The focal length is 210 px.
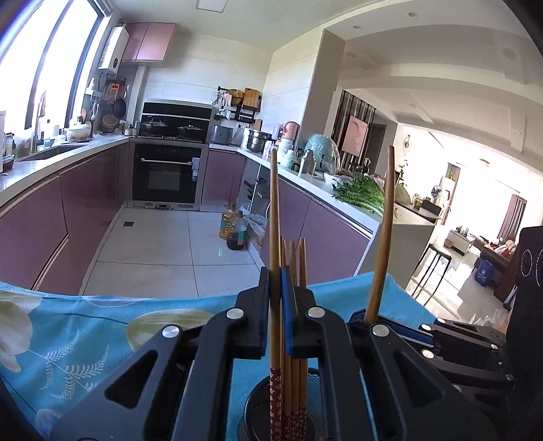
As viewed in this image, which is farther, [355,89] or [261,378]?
[355,89]

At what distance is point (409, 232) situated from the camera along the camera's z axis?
0.768m

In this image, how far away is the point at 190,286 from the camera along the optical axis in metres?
1.271

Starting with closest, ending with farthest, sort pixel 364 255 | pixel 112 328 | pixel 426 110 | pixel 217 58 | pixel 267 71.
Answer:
1. pixel 112 328
2. pixel 364 255
3. pixel 217 58
4. pixel 267 71
5. pixel 426 110

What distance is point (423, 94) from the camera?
2.162m

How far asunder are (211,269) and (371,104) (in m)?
3.948

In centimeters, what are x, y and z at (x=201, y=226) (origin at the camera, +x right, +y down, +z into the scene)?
(-74.3, 7.2, 205.6)

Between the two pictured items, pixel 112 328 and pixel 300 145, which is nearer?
pixel 112 328

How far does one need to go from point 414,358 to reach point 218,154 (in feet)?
7.676

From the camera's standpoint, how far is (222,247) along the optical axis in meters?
1.812

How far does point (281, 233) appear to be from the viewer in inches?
51.50

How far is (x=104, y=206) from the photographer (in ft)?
4.230

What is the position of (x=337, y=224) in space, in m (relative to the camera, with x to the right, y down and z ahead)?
(0.265, 0.022, 0.842)

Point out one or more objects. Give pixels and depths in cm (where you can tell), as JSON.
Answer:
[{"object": "single wooden chopstick", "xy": [274, 237], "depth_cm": 13.6}, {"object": "turquoise floral tablecloth", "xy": [78, 336]}, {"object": "black mesh holder", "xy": [253, 403]}]

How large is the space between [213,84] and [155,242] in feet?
6.813

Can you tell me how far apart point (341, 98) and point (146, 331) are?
12.750 feet

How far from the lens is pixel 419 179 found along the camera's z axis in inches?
173.28

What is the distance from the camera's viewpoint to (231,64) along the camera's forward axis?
7.200ft
